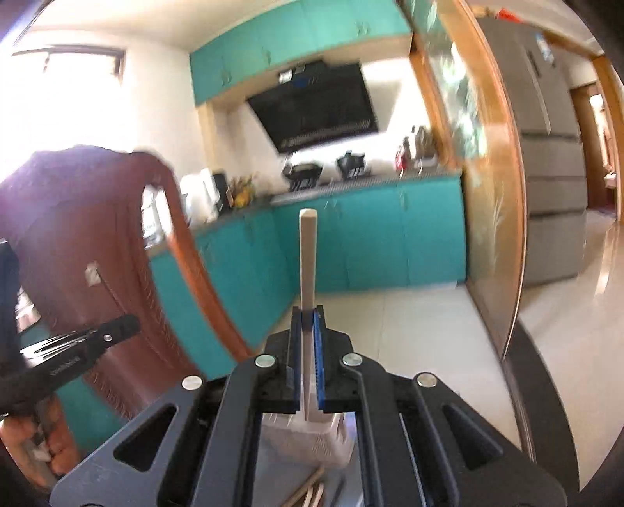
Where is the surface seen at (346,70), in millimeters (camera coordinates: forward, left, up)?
(1236, -247, 1204)

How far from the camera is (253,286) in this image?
4.331 ft

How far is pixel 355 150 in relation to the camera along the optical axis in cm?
173.6

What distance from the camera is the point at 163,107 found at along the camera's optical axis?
4.170 feet

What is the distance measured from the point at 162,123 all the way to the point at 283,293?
1.50 metres

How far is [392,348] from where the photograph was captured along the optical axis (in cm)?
107.7

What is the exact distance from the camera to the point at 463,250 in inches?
50.63

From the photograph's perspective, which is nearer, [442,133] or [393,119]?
[442,133]

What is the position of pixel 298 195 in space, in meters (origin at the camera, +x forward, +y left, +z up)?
(1.512, 0.070, 0.368)

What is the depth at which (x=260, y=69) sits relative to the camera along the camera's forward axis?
4.366 ft

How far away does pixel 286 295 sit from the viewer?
167.7cm

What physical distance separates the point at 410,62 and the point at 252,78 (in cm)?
124.9

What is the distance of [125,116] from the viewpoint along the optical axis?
991 mm

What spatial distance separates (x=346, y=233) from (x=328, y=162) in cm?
68.3

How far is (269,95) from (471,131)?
53.17 inches

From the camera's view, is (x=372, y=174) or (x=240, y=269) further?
(x=372, y=174)

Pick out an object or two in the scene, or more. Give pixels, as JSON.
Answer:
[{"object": "pale chopstick", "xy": [308, 257]}]

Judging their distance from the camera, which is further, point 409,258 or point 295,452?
point 409,258
